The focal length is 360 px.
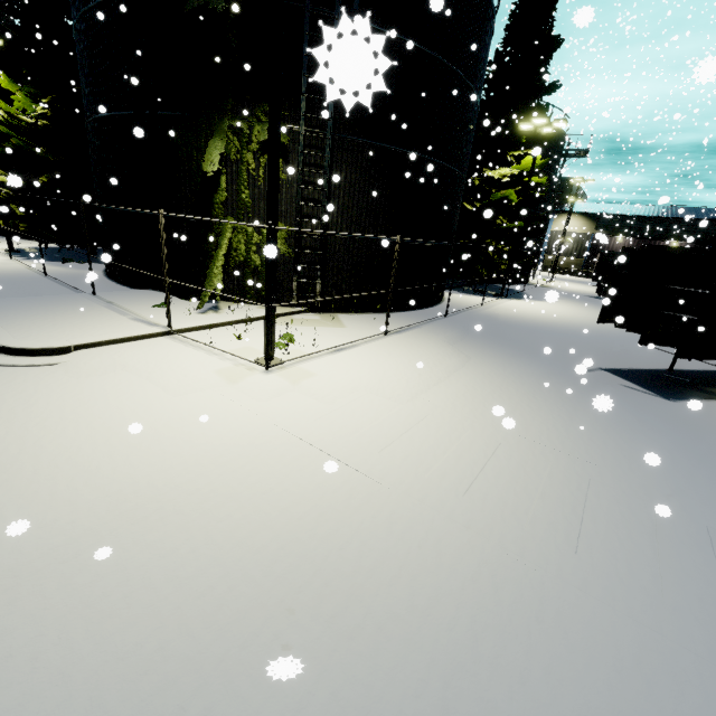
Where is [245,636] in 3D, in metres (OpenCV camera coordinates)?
(-0.95, 2.35, 3.03)

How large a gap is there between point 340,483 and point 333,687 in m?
2.32

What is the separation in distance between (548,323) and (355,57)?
18.8 meters

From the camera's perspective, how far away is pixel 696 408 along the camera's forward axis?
15.8ft

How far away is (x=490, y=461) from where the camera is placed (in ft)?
19.2

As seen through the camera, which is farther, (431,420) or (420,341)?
(420,341)

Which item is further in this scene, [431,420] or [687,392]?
[687,392]

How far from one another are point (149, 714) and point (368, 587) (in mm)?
1899

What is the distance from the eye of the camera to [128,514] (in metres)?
4.08

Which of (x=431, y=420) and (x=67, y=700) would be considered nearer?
(x=67, y=700)

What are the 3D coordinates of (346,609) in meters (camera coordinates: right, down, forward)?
(-0.11, 2.35, 3.34)

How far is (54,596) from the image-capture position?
125 inches

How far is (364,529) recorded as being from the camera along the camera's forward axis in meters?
4.24

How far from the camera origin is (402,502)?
4719mm

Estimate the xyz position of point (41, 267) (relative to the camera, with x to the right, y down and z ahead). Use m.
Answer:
(-14.51, -4.14, 16.44)

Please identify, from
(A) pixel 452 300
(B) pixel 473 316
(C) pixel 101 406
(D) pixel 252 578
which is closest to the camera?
(D) pixel 252 578

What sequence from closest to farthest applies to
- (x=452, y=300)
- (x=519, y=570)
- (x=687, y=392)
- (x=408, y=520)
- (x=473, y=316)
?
(x=519, y=570) → (x=408, y=520) → (x=687, y=392) → (x=473, y=316) → (x=452, y=300)

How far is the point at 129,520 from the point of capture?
4.00 meters

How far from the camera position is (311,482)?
4906mm

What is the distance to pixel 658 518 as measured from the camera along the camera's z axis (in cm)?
498

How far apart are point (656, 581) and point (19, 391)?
32.2ft

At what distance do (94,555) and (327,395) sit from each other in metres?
4.55

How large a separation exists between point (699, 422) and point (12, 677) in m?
11.8
